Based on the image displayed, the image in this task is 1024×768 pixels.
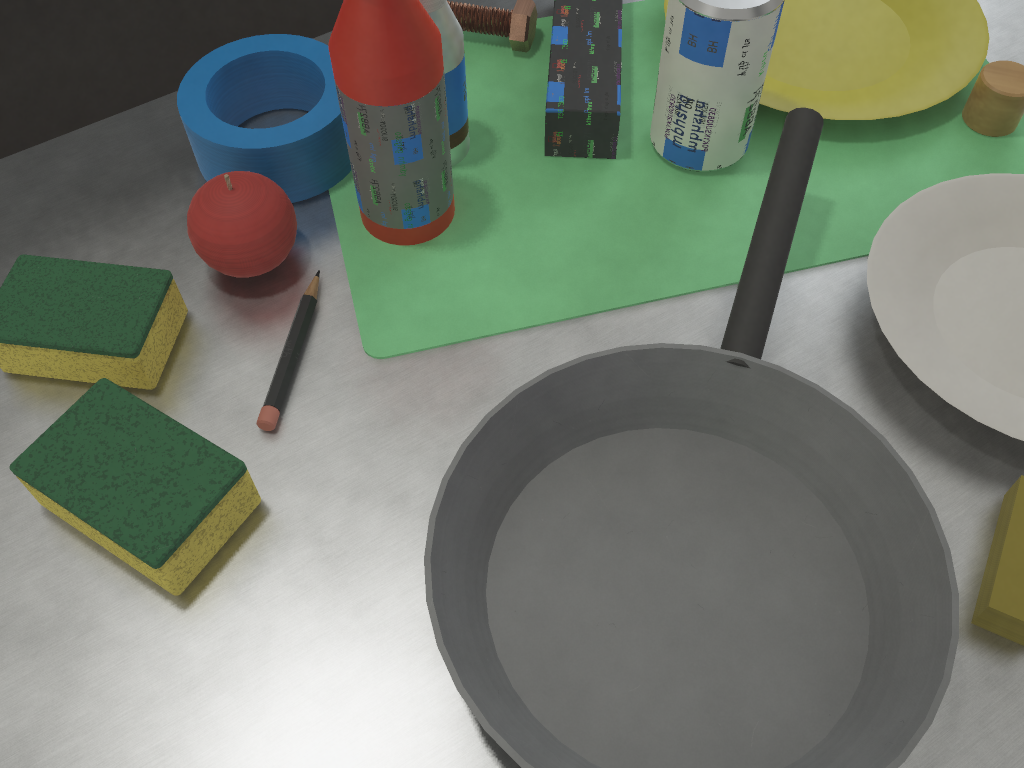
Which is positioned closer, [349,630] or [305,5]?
[349,630]

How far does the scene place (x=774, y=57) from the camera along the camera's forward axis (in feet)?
2.320

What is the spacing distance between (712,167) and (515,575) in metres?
0.310

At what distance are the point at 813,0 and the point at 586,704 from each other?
1.846 ft

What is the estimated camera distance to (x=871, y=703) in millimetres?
438

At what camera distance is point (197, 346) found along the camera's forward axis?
0.573 metres

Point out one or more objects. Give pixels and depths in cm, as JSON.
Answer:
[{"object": "cylinder", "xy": [996, 99], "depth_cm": 64.1}]

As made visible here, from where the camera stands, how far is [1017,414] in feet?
1.722

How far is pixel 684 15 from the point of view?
56.1cm

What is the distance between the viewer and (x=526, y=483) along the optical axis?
51.4 cm

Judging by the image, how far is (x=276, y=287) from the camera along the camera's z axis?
0.597 meters

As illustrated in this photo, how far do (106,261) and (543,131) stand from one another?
0.973 ft

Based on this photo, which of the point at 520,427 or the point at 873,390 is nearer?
the point at 520,427

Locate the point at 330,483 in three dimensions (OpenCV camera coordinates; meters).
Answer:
(-0.096, 0.053, 0.521)

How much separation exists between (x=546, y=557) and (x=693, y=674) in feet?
0.294

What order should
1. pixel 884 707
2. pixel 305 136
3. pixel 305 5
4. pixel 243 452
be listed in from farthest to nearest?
pixel 305 5 → pixel 305 136 → pixel 243 452 → pixel 884 707

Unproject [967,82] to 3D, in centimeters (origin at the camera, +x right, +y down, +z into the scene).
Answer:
(30.9, -20.4, 66.5)

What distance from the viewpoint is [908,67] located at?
697mm
